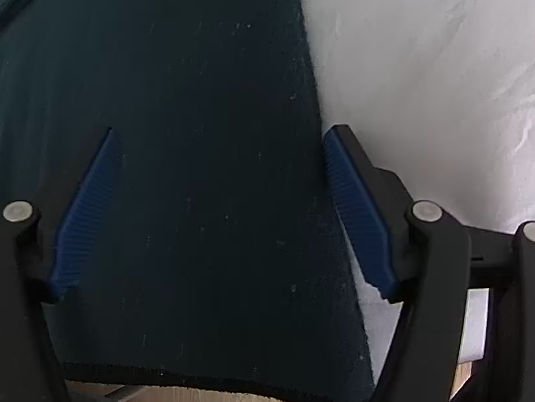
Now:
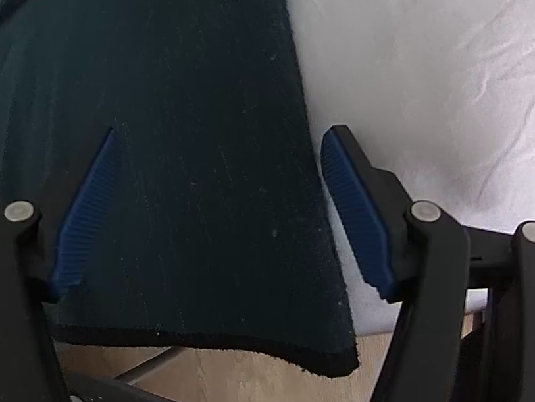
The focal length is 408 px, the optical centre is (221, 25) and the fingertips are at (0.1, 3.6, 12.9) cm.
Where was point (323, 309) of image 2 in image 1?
[343, 360]
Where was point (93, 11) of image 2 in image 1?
[92, 28]
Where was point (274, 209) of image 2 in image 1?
[285, 243]
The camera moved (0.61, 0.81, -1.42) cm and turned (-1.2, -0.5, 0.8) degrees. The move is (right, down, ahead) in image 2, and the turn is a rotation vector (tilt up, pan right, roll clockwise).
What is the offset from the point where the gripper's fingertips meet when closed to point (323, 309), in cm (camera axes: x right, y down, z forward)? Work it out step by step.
Same point in image 1: (343, 360)
Lens distortion: too large to triangulate
Depth by eye ≈ 9.8 cm
Right of the camera ≈ 3.1 cm
Down from the camera ≈ 8.5 cm
Offset = (right, down, depth) - fingertips = (3.1, 8.5, 9.8) - (0.1, 3.6, 12.9) = (3.0, 4.9, -3.1) cm
Between the fingers? no
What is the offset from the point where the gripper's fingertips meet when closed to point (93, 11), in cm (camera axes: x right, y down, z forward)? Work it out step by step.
Same point in image 1: (92, 28)
Lens distortion: too large to triangulate
Depth by eye ≈ 26.5 cm
Right of the camera ≈ -8.6 cm
Down from the camera ≈ -0.9 cm
Offset = (right, down, depth) - fingertips = (-8.6, -0.9, 26.5) - (0.1, 3.6, 12.9) = (-8.7, -4.5, 13.6) cm
Between the fingers? no
